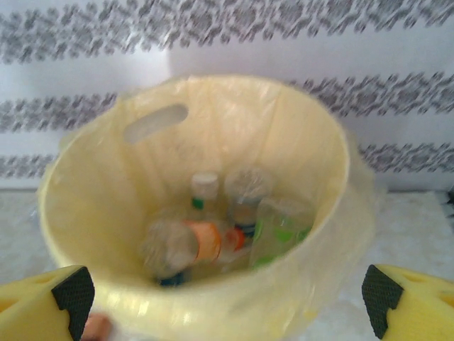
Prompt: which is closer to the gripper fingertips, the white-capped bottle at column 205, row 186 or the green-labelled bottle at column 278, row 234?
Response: the green-labelled bottle

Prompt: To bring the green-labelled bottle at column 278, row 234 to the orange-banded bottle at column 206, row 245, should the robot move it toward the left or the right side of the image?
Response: left

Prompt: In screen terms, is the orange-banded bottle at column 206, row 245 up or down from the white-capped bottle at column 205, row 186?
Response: down

